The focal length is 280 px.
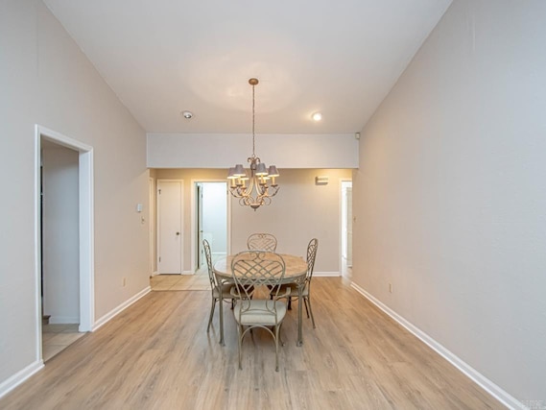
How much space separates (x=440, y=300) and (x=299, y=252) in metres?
3.26

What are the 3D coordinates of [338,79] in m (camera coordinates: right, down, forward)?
(0.82, -1.60, 3.53)

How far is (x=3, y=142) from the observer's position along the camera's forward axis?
2.01 metres

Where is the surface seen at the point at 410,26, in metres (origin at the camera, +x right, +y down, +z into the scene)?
(1.38, -1.81, 2.86)

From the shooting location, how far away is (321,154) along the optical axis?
4872mm

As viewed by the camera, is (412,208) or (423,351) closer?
(423,351)

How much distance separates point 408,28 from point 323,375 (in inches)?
134

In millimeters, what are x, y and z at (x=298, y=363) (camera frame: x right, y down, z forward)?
(226, 1427, 2496)

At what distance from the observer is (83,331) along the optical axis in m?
3.04

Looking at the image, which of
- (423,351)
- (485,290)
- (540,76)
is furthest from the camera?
(423,351)

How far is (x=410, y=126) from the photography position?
3.31 m

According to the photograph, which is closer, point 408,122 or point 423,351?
point 423,351

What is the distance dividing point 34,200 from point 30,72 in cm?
109

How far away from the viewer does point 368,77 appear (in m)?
3.52

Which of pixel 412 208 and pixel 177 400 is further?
pixel 412 208

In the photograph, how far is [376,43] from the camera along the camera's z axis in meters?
3.04

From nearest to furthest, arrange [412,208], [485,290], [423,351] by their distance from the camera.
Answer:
1. [485,290]
2. [423,351]
3. [412,208]

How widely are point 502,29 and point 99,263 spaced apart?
446cm

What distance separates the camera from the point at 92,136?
3.13 m

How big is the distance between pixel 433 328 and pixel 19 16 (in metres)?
4.65

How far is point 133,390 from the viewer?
6.80ft

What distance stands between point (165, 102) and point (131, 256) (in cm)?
234

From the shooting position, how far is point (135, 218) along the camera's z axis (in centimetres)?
421
